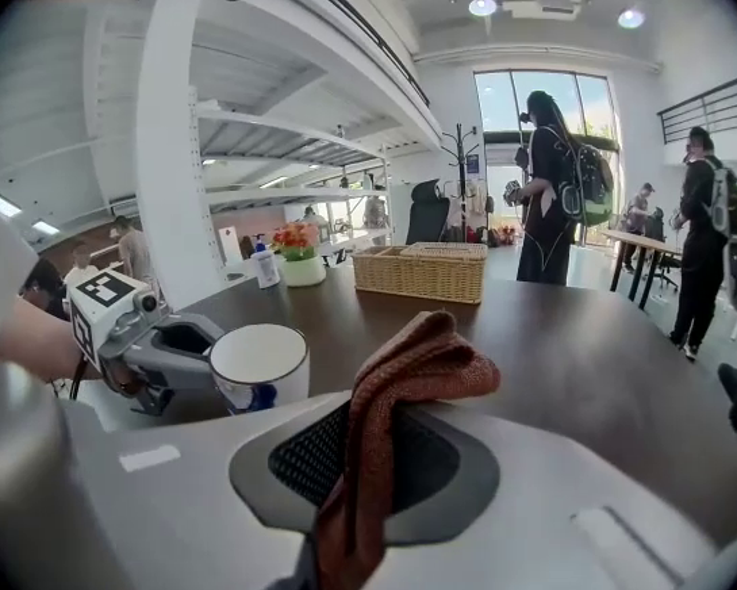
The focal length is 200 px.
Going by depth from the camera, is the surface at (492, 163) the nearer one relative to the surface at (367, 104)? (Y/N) N
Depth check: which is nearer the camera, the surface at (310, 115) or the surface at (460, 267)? The nearer one is the surface at (460, 267).
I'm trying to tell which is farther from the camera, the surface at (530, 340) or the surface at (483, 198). The surface at (483, 198) is more distant.
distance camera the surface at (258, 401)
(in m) Approximately 0.12 m.
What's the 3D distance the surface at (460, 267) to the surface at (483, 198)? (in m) That's roughly 4.55 m.
